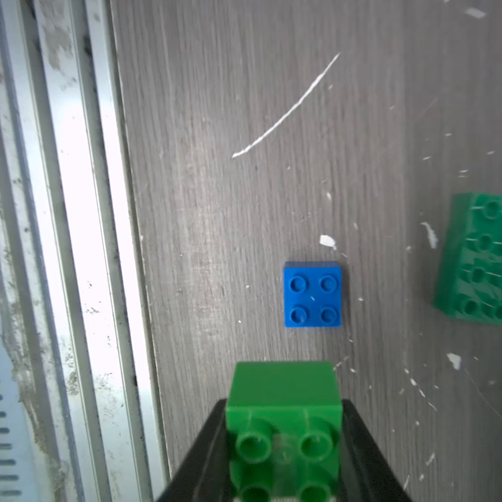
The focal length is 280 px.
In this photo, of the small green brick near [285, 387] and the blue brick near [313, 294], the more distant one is the blue brick.
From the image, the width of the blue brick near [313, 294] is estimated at 0.031 metres.
